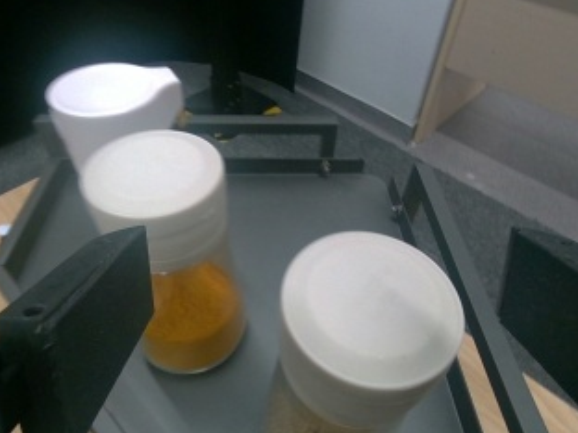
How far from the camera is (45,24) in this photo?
1423 millimetres

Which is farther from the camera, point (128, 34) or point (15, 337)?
point (128, 34)

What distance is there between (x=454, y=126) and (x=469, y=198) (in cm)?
51.0

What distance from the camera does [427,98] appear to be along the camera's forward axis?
1.63 m

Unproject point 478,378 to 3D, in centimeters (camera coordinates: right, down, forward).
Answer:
(18.5, 15.8, 39.1)

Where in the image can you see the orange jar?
(165, 245)

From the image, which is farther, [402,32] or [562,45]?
[402,32]

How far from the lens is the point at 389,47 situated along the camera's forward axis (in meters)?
1.61

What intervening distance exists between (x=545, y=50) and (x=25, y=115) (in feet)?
6.07

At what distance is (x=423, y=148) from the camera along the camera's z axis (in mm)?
1812

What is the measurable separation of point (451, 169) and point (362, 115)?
0.47 m

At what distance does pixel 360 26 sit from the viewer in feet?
5.41

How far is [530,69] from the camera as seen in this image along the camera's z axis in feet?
4.25

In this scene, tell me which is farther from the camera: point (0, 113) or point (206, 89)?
point (206, 89)

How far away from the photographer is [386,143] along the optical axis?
1.84 metres

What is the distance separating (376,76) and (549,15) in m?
0.67

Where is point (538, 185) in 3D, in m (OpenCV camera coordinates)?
(1.035, -0.127, 1.669)

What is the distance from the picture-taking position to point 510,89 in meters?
1.38
